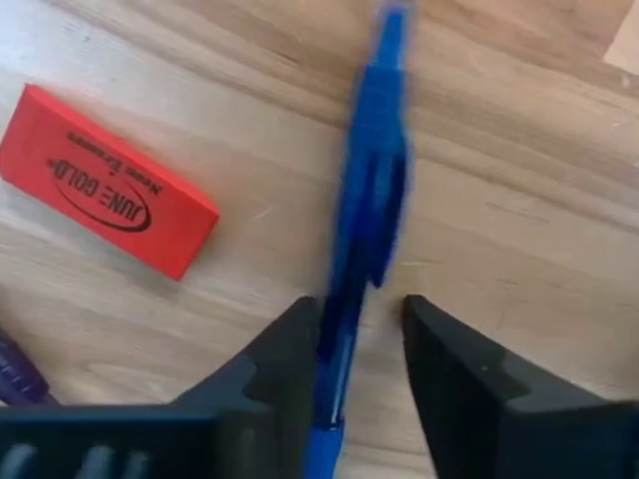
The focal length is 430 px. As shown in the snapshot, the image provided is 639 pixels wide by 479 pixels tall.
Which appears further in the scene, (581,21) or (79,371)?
(79,371)

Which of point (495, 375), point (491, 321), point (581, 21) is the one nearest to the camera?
point (495, 375)

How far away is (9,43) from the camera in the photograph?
8.9cm

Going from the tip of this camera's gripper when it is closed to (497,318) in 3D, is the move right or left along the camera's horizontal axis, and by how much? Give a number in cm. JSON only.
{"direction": "right", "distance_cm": 3.3}

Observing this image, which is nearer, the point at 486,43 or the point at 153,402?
the point at 486,43

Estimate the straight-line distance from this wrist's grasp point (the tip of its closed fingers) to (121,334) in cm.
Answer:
6.2

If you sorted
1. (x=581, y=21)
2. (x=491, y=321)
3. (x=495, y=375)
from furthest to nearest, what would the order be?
(x=491, y=321), (x=581, y=21), (x=495, y=375)

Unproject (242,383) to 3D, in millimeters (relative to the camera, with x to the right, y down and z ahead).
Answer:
(-11, 21, 63)

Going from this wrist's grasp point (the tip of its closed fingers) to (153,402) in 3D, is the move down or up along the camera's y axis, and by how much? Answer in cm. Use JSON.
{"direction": "down", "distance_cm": 2.5}

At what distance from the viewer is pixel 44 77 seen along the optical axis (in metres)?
0.091

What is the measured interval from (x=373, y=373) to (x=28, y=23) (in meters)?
0.111

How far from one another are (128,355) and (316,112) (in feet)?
0.255

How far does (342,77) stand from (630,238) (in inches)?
3.10

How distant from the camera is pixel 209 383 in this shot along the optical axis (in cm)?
6.3

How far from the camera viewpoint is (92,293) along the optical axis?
106 mm

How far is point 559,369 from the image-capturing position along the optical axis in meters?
0.114

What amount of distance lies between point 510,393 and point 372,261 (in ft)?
0.145

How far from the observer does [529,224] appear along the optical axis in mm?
101

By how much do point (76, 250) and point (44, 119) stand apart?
0.031 m

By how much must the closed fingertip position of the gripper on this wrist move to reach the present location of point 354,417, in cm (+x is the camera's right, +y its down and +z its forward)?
(-0.2, 3.0, 0.8)

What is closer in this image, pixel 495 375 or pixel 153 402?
pixel 495 375

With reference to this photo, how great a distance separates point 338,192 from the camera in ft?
0.323

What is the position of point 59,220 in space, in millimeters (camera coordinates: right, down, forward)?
(-61, -5, 101)

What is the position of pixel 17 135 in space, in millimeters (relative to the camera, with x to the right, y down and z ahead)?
(-63, -22, 90)

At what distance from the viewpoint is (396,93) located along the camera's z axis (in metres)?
0.088

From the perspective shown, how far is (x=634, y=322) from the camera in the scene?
110 millimetres
